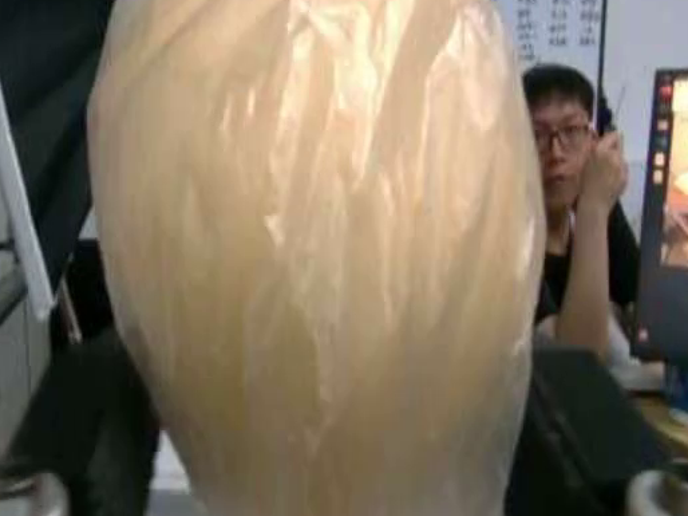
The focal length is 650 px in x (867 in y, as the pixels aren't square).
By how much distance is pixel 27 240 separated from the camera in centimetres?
100.9

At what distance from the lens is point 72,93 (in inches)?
42.08

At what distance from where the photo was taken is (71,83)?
1067 millimetres

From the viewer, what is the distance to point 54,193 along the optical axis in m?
1.06

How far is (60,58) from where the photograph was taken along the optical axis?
3.439ft

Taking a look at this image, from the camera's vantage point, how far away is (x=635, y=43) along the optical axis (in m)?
2.85

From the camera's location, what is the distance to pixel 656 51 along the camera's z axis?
9.426 ft
